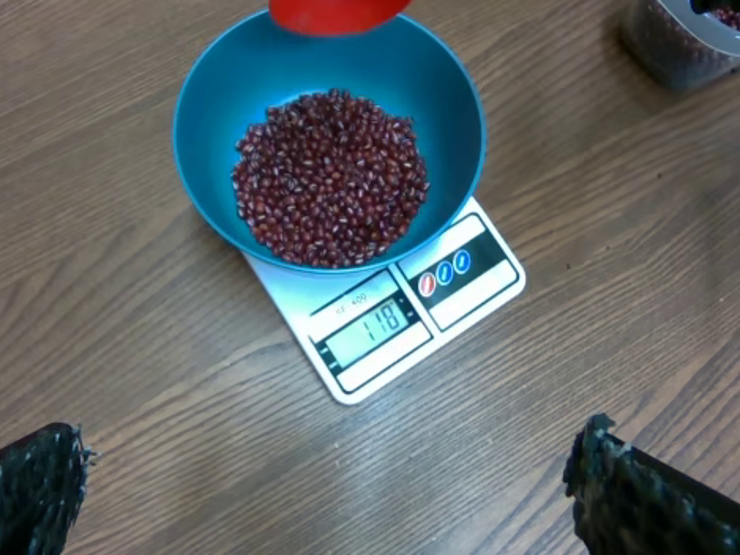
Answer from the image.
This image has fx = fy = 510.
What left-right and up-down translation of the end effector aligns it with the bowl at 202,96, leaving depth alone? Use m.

0.075 meters left, 0.034 meters up

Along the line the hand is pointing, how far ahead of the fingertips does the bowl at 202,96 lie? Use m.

about 0.238 meters

